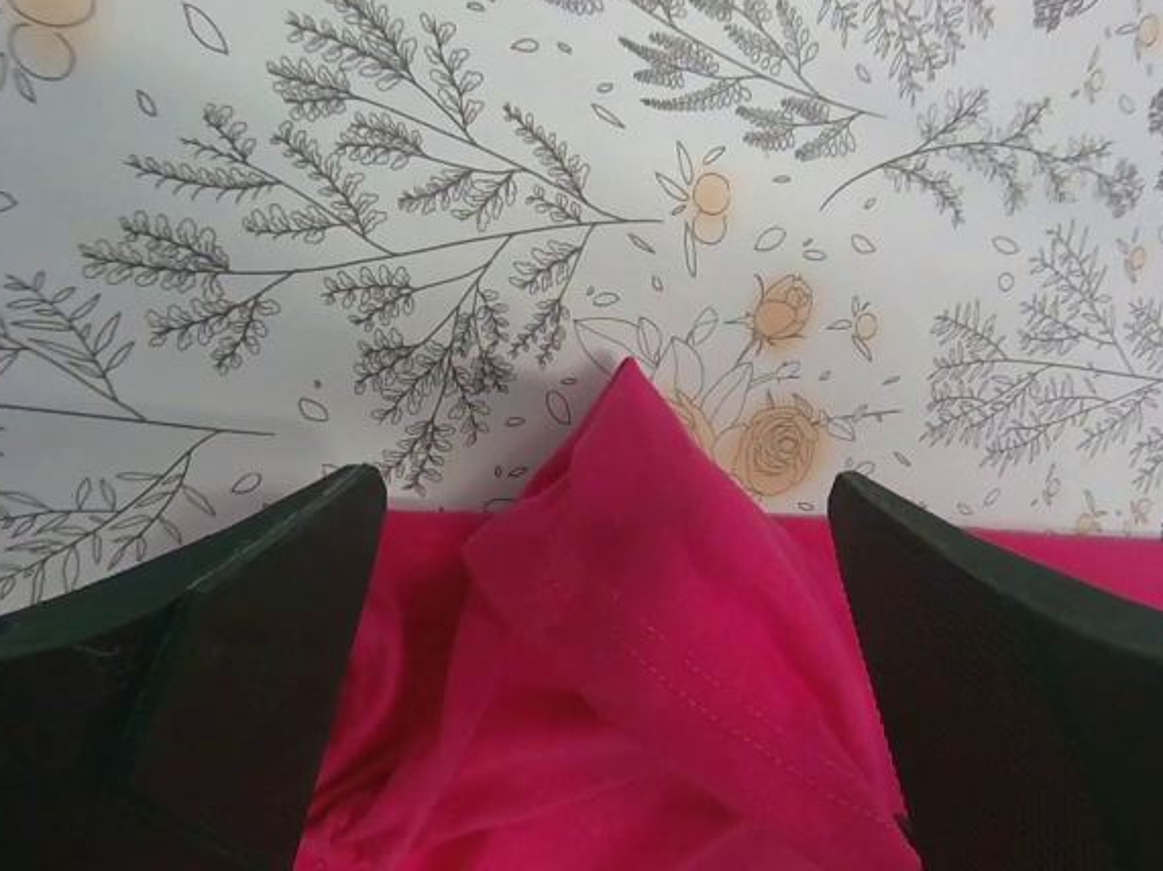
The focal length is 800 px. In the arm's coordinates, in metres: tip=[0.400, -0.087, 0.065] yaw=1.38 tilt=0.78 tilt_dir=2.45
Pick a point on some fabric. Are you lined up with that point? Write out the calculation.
Fabric: pixel (607, 676)
Where the gripper would land if lowered vertically: (517, 428)
Error right in the image ≈ 0.006 m
Error up in the image ≈ -0.046 m
Image right, in the arm's axes = (cos(yaw), sin(yaw)) = (cos(1.38), sin(1.38)) = (0.190, 0.982)
Image up, in the arm's axes = (-sin(yaw), cos(yaw)) = (-0.982, 0.190)
Move = error right × image right + error up × image up = 0.006 × (0.190, 0.982) + (-0.046) × (-0.982, 0.190) = (0.046, -0.003) m
Goal = tip + move = (0.400, -0.087) + (0.046, -0.003) = (0.446, -0.090) m
Length of the move = √(0.046² + (-0.003)²) = 0.046 m
Lined up (within 0.02 m)? 0.046 ≥ 0.02, so no
